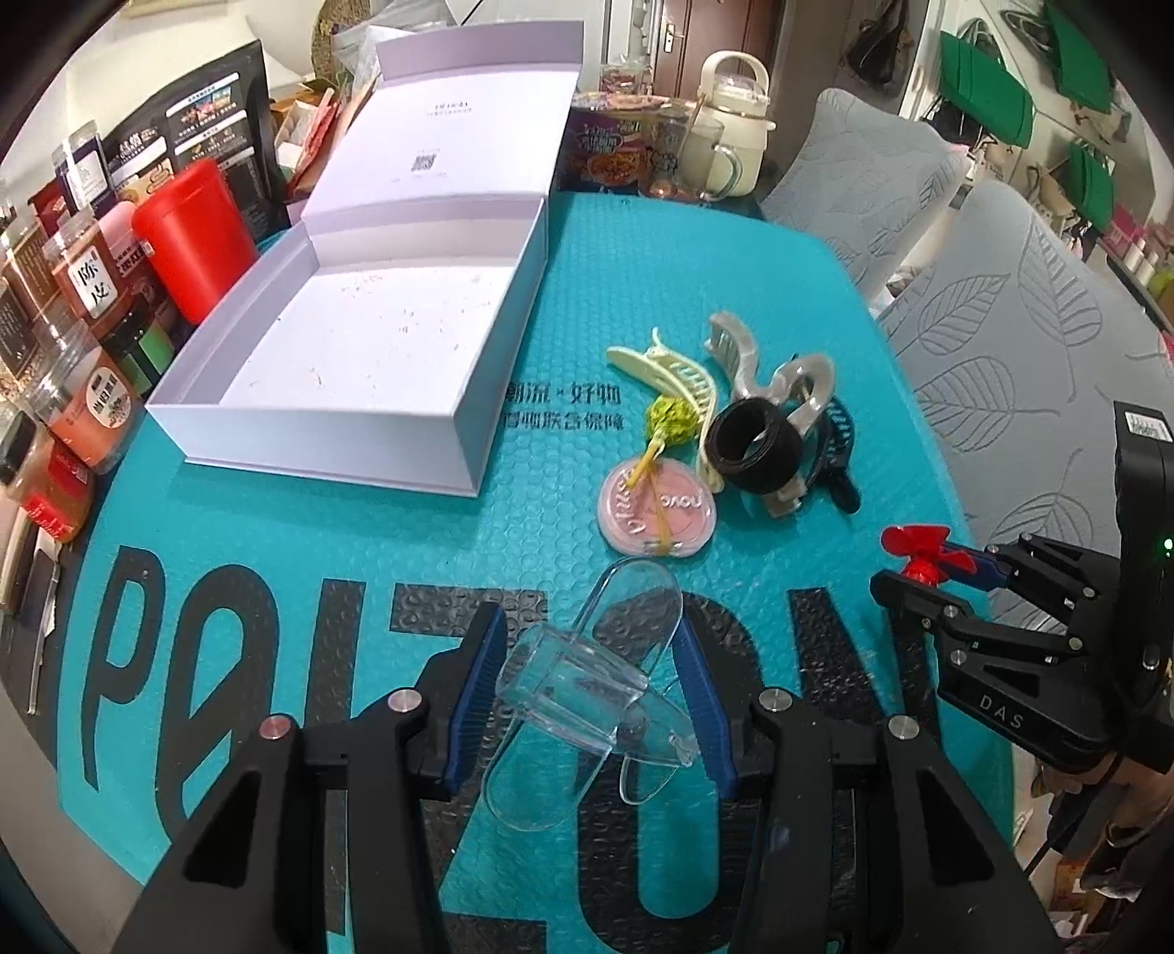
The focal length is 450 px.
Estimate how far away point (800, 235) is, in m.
0.36
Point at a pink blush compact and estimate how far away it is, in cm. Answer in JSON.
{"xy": [642, 528], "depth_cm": 19.7}
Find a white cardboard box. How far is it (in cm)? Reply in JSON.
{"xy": [360, 356], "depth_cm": 26.1}
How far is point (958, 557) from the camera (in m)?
0.16
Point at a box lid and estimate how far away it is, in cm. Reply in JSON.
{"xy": [446, 120], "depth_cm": 28.3}
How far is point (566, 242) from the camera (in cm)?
33.2
